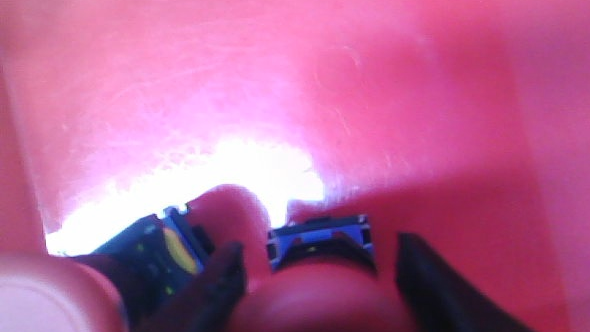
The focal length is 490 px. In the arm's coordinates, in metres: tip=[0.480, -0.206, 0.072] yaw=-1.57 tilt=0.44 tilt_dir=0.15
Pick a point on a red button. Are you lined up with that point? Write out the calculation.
Red button: at (320, 314)
Going straight down, the gripper lands at: (329, 276)
Gap right in the picture ≈ 0.001 m
Gap up in the picture ≈ 0.000 m
Picture right, in the arm's axes = (cos(yaw), sin(yaw)) = (cos(-1.57), sin(-1.57)) = (0.001, -1.000)
Picture up, in the arm's axes = (-sin(yaw), cos(yaw)) = (1.000, 0.001)
Move = gap right × picture right + gap up × picture up = 0.001 × (0.001, -1.000) + 0.000 × (1.000, 0.001) = (0.000, -0.001) m
Goal = tip + move = (0.480, -0.206) + (0.000, -0.001) = (0.480, -0.207) m
Length of the move = √(0.000² + (-0.001)²) = 0.001 m
Lined up (within 0.02 m)? 0.001 < 0.02, so yes
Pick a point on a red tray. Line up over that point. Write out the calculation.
Red tray: at (400, 63)
Going straight down, the gripper lands at: (329, 276)
Gap right in the picture ≈ 0.022 m
Gap up in the picture ≈ 0.060 m
Picture right, in the arm's axes = (cos(yaw), sin(yaw)) = (cos(-1.57), sin(-1.57)) = (0.001, -1.000)
Picture up, in the arm's axes = (-sin(yaw), cos(yaw)) = (1.000, 0.001)
Move = gap right × picture right + gap up × picture up = 0.022 × (0.001, -1.000) + 0.060 × (1.000, 0.001) = (0.060, -0.022) m
Goal = tip + move = (0.480, -0.206) + (0.060, -0.022) = (0.540, -0.228) m
Length of the move = √(0.060² + (-0.022)²) = 0.064 m
Lined up before the move (within 0.02 m)? 0.064 ≥ 0.02, so no
